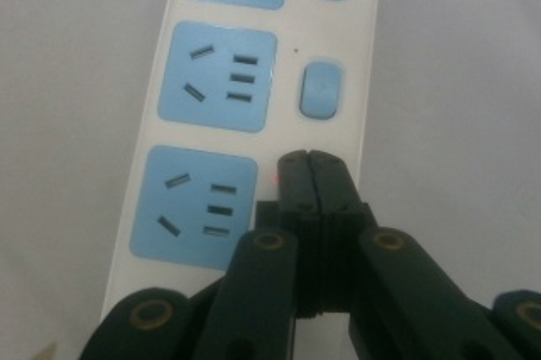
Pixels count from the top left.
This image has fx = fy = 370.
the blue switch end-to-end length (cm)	1.9
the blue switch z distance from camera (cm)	11.6
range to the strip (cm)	11.9
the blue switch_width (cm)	1.2
